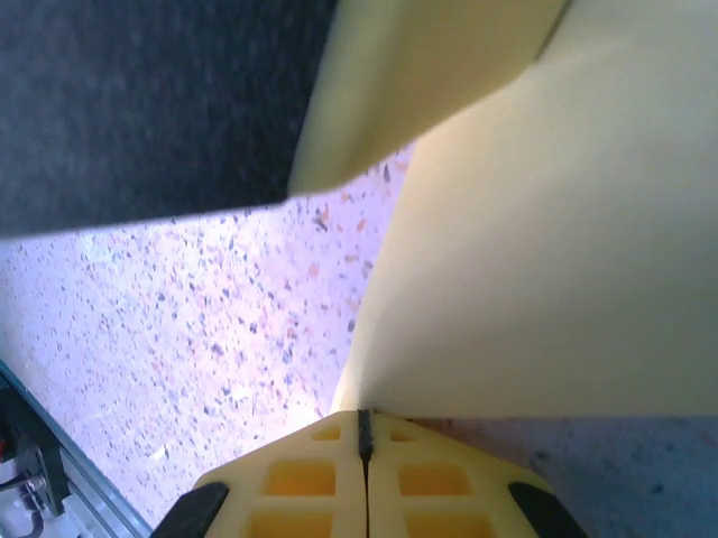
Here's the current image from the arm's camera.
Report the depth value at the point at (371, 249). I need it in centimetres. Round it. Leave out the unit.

8

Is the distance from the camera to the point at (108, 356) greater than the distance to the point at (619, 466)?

yes

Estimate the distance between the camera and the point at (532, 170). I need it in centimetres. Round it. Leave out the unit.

6

